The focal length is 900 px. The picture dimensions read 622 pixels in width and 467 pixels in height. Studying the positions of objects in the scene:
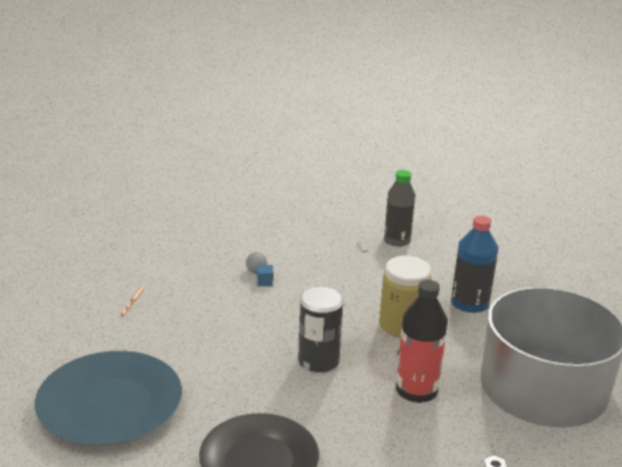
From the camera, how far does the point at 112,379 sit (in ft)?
4.424

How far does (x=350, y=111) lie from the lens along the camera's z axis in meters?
2.338

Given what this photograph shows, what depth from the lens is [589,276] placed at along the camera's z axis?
166.5 centimetres

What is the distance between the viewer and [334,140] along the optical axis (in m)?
2.170

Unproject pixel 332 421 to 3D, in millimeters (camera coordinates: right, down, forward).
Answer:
(32, 271, 1291)

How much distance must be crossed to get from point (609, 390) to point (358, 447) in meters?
0.379

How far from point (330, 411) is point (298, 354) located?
0.405 ft

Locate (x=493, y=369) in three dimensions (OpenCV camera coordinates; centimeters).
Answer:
(27.0, 20.0, 132.1)

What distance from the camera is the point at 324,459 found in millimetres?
1222

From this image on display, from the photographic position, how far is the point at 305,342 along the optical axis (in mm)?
1363

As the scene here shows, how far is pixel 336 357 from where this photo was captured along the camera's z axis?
1.383 metres

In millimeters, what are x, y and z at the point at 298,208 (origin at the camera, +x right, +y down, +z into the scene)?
(-26, -52, 1860)

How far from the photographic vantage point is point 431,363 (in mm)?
1299

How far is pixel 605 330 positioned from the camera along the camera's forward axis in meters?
1.374
